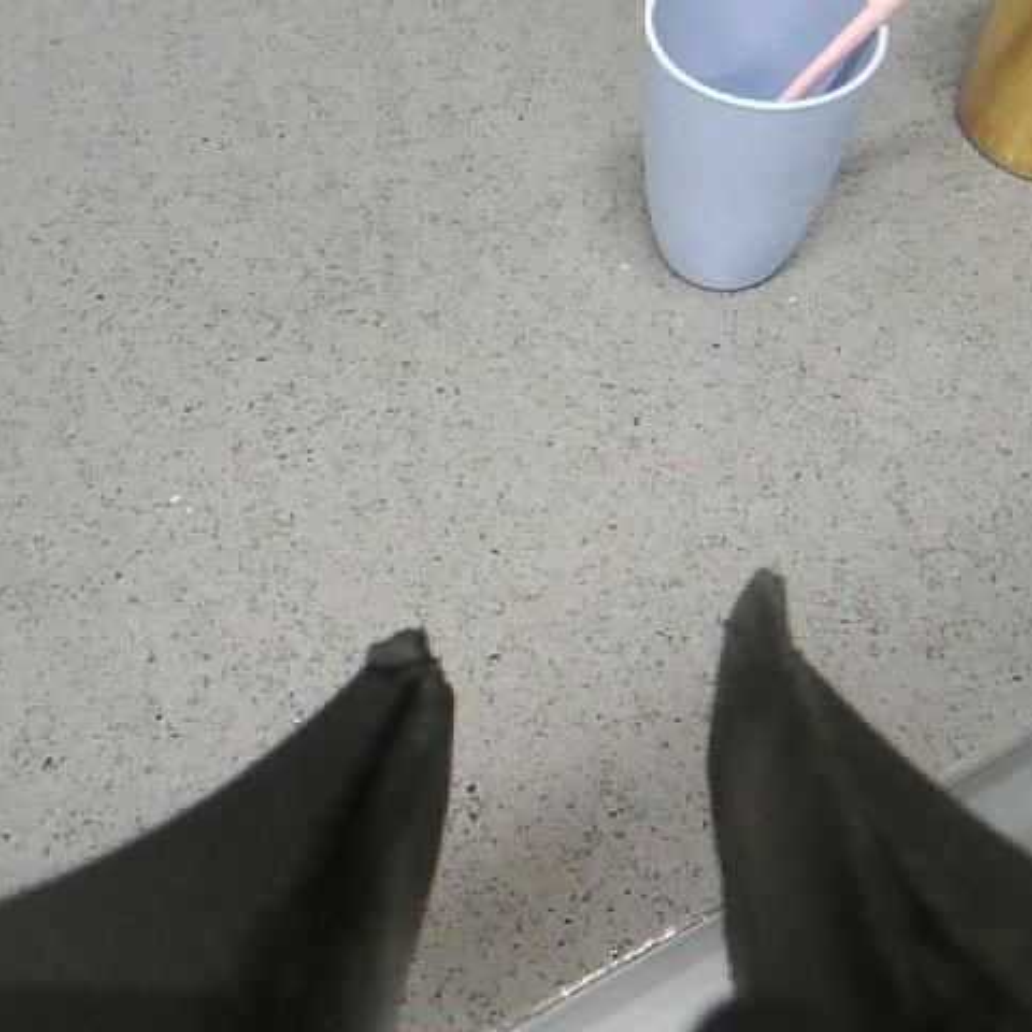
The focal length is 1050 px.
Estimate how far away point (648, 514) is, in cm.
37.0
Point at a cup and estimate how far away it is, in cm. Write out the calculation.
Pixel: (740, 162)
Opposite edges: (646, 145), (846, 145)
Apparent span = 846 - 646 = 200 px
Real span ≈ 6.7 cm
Depth = focal length * real span / apparent span = 1050 * 6.7 / 200 = 35.2 cm
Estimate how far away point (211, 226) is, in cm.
42.9
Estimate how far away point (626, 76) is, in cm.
47.9
